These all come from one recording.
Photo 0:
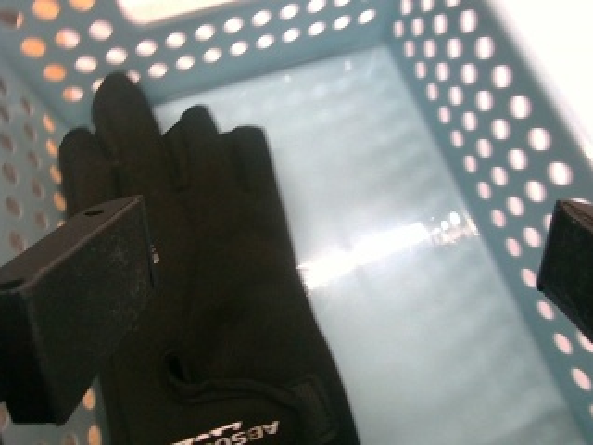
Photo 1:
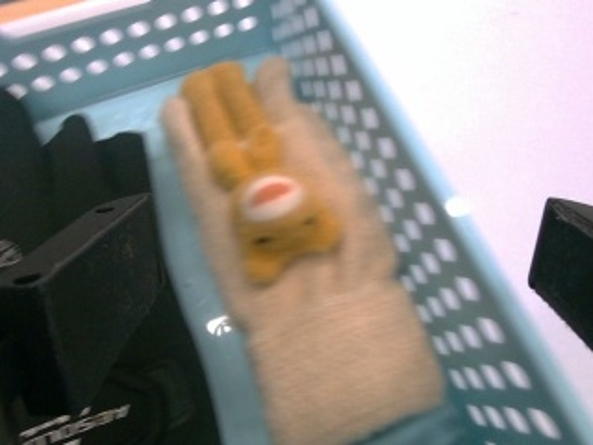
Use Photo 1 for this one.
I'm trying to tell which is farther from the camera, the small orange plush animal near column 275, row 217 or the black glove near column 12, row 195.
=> black glove
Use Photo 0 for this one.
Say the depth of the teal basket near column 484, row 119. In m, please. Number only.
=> 0.174
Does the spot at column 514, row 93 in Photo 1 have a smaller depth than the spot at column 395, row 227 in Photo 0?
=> no
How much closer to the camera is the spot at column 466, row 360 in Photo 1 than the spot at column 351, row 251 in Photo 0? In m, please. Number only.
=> 0.044
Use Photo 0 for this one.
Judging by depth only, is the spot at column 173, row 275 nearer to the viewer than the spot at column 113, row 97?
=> yes
